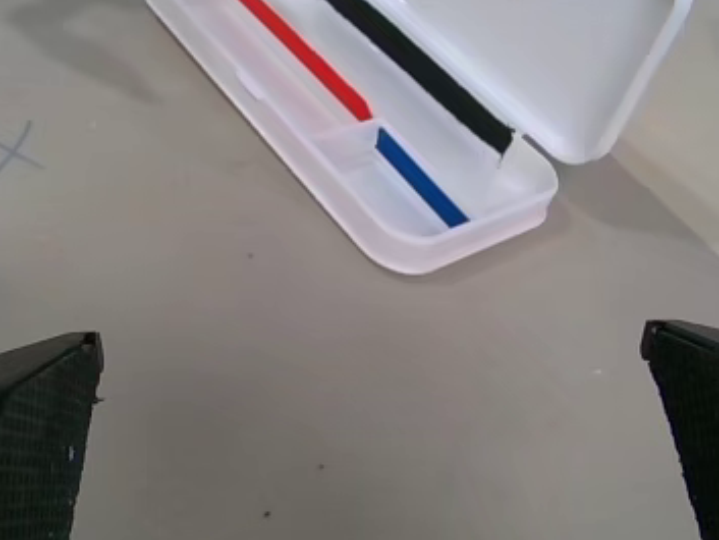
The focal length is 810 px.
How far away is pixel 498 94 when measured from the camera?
32.3 centimetres

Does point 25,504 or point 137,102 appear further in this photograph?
point 137,102

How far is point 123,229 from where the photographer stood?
0.259m

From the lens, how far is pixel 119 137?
0.290 m

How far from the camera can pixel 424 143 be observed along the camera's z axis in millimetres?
319

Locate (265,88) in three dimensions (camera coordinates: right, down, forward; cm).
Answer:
(-3.7, -7.1, 31.6)

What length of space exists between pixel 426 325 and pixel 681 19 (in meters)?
0.122

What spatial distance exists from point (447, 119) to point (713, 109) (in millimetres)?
169

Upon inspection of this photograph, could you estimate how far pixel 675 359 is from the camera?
0.098 meters

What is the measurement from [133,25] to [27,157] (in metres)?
0.096

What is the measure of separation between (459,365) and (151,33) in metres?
0.199

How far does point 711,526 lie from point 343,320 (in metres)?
0.167

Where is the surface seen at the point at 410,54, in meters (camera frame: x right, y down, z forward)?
(0.021, -0.092, 0.345)

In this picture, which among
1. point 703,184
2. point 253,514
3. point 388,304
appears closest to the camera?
point 253,514

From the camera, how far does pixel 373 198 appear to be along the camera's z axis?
289mm

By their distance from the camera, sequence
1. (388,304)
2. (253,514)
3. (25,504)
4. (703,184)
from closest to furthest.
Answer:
(25,504) < (253,514) < (388,304) < (703,184)

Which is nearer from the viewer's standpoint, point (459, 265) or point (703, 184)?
point (459, 265)

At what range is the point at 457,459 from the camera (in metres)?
0.221

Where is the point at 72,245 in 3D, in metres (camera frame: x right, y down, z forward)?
(-0.091, -0.008, 0.250)

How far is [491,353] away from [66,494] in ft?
0.595

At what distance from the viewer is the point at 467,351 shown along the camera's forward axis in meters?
0.251

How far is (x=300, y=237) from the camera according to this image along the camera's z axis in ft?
0.886
